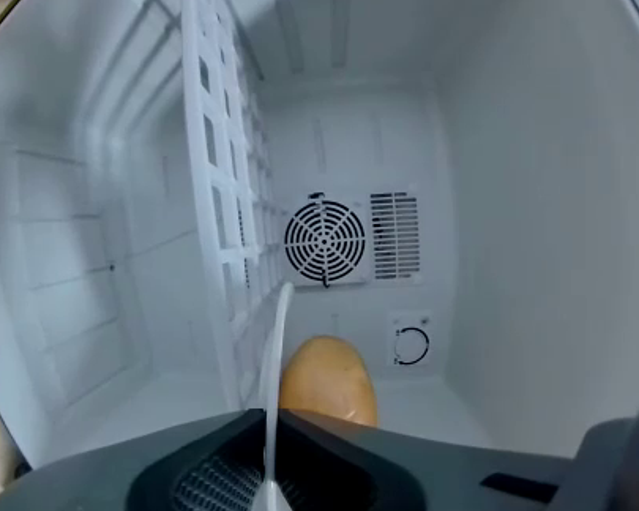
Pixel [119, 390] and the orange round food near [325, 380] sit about 10.0 in from each other.
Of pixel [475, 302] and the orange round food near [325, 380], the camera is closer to the orange round food near [325, 380].
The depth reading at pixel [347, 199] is 9.3 in.
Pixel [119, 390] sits 7.1 in from the camera.
